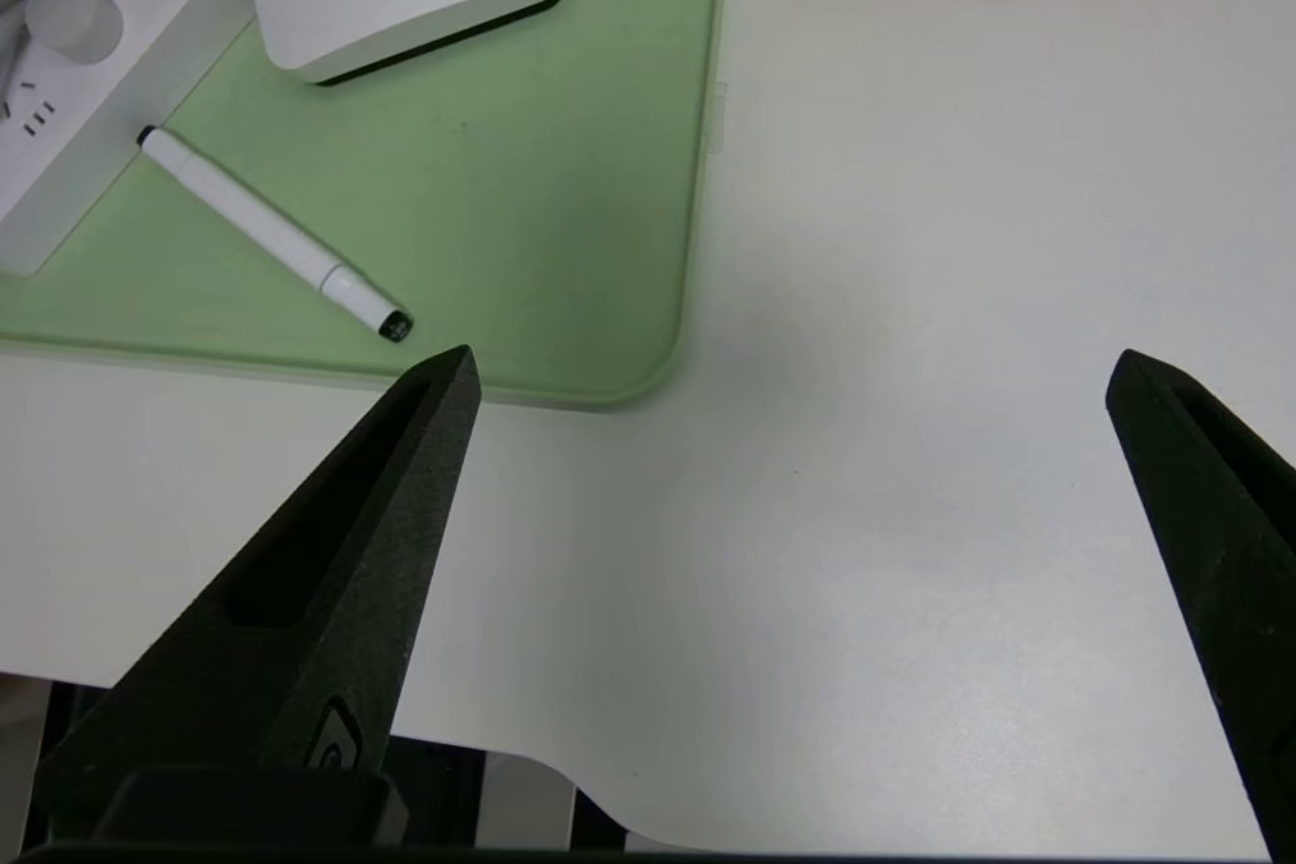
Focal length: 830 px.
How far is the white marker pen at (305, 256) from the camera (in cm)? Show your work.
True size ~ 14.7 cm
Edge pixels: (143, 132), (406, 334)
Size in pixels = sqrt((406 - 143)**2 + (334 - 132)**2) = 332 px
Depth = focal length * true size / size in pixels = 830 * 14.7 / 332 = 36.8 cm
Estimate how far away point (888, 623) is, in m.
0.318
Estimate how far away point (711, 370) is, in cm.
33.6
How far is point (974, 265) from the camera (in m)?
0.328
